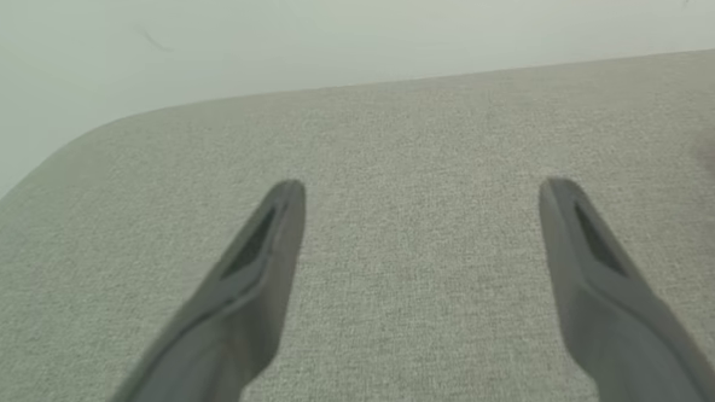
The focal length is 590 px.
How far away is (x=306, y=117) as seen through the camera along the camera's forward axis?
0.45m

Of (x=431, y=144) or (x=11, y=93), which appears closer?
(x=431, y=144)

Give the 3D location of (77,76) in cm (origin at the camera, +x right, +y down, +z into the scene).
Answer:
(-31.9, -14.4, 69.0)

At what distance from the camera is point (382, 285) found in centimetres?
27.5

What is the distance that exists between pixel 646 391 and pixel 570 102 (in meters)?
0.35

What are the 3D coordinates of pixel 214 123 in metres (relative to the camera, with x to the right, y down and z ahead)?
(-0.113, -0.063, 0.475)

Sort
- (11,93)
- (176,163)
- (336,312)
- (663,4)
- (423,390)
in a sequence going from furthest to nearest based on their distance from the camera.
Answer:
(11,93)
(663,4)
(176,163)
(336,312)
(423,390)

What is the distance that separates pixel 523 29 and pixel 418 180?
36.1 centimetres

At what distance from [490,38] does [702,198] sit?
0.39 m

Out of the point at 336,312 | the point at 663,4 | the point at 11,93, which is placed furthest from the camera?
the point at 11,93

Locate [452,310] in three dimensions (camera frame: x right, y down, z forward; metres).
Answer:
(0.043, 0.048, 0.255)

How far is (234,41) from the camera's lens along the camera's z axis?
653mm

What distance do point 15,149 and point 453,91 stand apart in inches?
22.88

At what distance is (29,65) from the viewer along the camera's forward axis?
27.07 inches

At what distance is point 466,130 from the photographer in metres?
0.38

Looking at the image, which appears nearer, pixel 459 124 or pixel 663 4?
pixel 459 124

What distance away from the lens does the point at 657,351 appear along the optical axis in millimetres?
69

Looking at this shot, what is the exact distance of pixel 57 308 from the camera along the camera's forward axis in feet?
1.03

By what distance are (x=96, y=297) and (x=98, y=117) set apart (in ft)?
1.52

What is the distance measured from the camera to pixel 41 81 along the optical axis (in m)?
0.70

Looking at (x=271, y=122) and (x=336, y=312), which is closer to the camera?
(x=336, y=312)

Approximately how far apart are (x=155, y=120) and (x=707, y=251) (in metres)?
0.43

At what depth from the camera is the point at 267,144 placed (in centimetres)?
41.6
